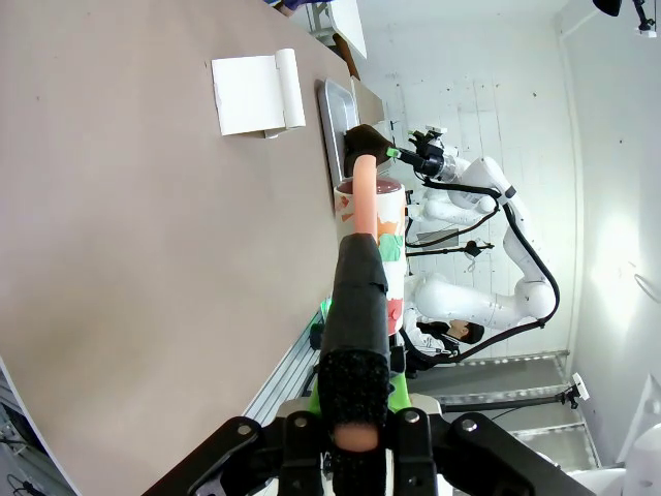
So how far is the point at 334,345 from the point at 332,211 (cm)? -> about 77.9 centimeters
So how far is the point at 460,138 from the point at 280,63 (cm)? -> about 360.1 centimeters
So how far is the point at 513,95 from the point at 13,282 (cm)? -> about 408.8 centimeters
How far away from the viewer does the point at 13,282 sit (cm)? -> about 18.1 centimeters
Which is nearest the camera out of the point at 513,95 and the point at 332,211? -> the point at 332,211
